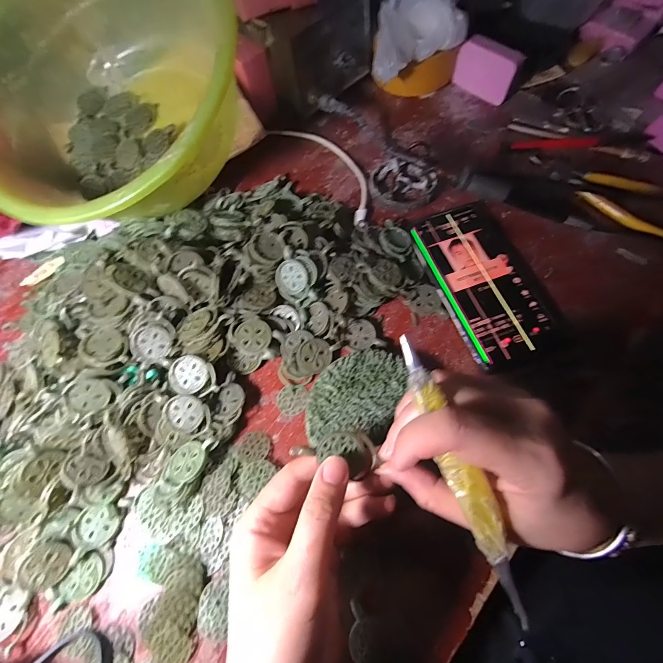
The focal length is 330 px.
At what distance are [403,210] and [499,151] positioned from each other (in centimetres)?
12.9

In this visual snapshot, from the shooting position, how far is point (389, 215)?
1.123 ft

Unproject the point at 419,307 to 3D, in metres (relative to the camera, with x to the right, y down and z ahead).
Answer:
(0.080, -0.022, 0.301)

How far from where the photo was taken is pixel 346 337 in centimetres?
29.3

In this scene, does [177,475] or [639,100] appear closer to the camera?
[177,475]

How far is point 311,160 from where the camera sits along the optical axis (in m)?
0.376

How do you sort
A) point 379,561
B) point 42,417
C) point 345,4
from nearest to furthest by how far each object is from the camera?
point 379,561, point 42,417, point 345,4

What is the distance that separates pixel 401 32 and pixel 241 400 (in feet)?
1.351

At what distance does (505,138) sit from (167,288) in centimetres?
38.5

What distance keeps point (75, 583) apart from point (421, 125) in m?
0.538

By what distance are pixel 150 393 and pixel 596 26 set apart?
633mm

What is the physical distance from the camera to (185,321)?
277 millimetres

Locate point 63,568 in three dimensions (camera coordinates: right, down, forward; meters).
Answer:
(-0.191, 0.169, 0.236)

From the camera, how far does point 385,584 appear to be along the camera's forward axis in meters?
0.227

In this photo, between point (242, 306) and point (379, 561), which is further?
point (242, 306)

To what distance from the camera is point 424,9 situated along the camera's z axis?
34.8 cm

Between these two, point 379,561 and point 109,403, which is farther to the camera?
point 109,403

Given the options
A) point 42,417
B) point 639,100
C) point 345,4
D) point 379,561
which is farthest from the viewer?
point 639,100

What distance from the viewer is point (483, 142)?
0.364m

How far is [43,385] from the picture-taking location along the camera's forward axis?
263 millimetres

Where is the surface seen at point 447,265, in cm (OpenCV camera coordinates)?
(10.8, -6.1, 30.9)

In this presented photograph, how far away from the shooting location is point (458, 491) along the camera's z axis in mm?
167

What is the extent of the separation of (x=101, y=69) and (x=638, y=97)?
0.616 meters
